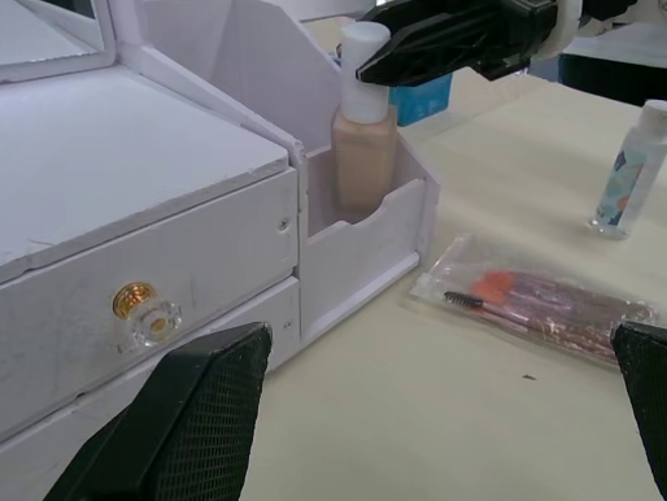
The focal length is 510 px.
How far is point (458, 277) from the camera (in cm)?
34.0
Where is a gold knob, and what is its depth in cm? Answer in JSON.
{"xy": [133, 293], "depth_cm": 16.6}
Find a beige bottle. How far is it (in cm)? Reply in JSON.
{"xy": [366, 121], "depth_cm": 27.4}
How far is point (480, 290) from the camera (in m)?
0.33
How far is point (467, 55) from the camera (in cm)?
25.7
